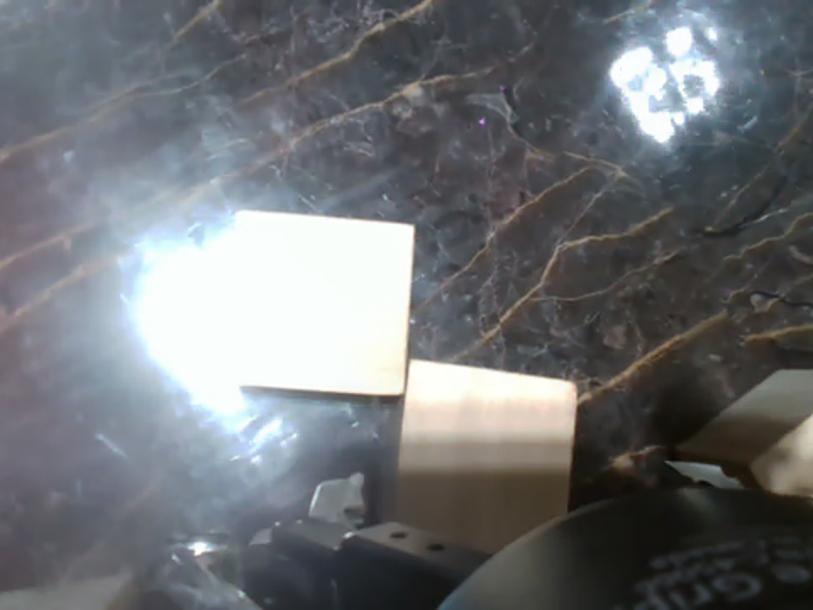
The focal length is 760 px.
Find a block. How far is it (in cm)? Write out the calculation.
Pixel: (486, 417)
Opposite edges: (400, 449), (570, 470)
Size in pixels = sqrt((570 - 400)^2 + (470 - 449)^2) = 171 px
Physical size: about 4.7 cm
Distance from the camera = focal length * physical size / size in pixels = 760 * 4.7 / 171 = 20.9 cm
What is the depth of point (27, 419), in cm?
24.6
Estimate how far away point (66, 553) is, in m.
0.243
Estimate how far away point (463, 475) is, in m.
0.209
